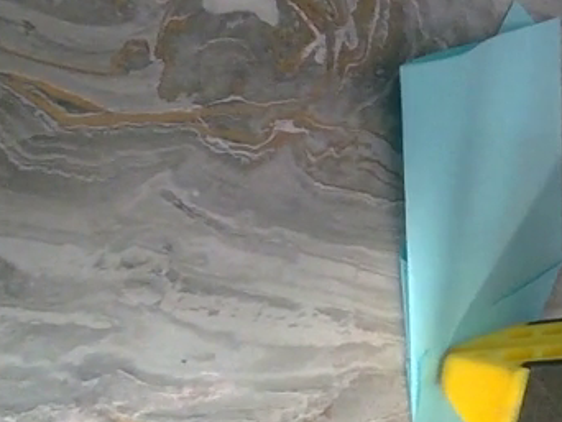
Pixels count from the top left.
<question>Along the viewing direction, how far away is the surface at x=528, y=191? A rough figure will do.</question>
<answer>Approximately 25 cm</answer>
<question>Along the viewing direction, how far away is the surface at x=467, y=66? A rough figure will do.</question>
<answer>Approximately 21 cm</answer>
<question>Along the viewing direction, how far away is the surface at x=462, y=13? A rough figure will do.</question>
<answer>Approximately 21 cm</answer>
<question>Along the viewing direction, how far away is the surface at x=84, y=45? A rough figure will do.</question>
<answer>Approximately 14 cm</answer>
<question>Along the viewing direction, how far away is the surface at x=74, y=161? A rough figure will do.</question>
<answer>Approximately 14 cm</answer>
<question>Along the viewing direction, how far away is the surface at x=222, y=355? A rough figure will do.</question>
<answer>Approximately 18 cm</answer>
